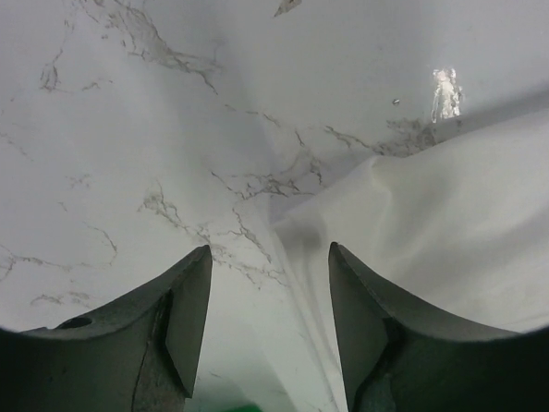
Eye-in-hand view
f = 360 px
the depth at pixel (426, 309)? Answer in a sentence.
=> Seen from the camera, pixel (426, 309) lies at a depth of 0.083 meters.
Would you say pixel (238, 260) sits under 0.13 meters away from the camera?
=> nope
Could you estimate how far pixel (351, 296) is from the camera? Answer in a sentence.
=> The camera is separated from pixel (351, 296) by 0.106 meters.
